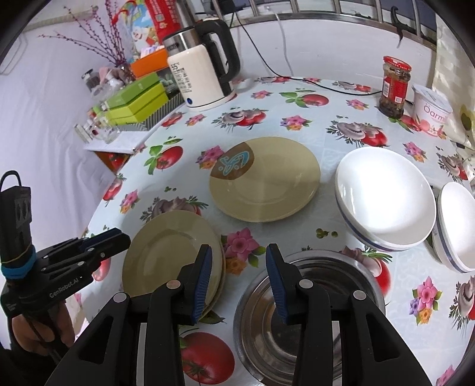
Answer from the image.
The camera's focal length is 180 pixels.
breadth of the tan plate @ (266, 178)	0.147 meters.
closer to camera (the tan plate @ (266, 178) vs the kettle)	The tan plate.
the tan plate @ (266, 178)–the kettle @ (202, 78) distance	0.322 meters.
